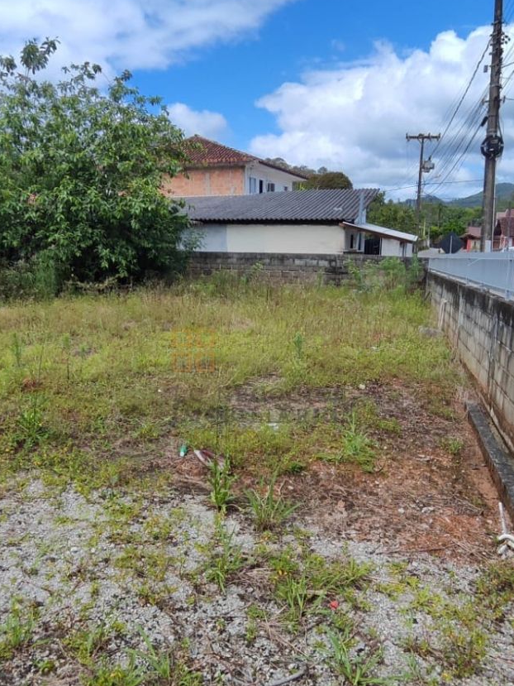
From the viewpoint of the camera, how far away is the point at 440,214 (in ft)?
176

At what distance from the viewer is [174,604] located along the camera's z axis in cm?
189

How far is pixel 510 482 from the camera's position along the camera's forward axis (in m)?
2.64

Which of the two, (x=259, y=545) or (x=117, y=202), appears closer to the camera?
(x=259, y=545)

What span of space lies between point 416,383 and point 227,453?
7.53 ft

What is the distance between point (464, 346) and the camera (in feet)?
18.0

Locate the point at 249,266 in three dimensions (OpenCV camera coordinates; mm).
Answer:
(-143, -1602, 11458)

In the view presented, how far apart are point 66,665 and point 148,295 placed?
7.75 meters

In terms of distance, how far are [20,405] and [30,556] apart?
6.52 feet

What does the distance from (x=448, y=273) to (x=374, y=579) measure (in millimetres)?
7019

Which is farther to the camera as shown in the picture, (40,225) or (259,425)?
(40,225)

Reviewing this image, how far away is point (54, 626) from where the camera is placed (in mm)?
1773

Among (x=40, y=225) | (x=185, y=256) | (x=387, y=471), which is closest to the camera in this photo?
(x=387, y=471)

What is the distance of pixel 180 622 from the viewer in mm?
1800

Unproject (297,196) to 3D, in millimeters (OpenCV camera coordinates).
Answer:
(1503, -5245, 19661)

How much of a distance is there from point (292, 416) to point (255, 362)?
1.37 meters

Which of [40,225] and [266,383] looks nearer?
[266,383]

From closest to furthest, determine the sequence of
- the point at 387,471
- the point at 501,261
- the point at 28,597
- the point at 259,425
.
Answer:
the point at 28,597
the point at 387,471
the point at 259,425
the point at 501,261

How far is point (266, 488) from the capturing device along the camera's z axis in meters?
2.78

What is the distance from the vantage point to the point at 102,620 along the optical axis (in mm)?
1805

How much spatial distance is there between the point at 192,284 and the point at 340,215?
7932mm

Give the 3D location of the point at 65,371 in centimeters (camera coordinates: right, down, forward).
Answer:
(-173, 27, 479)

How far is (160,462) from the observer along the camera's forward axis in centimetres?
311
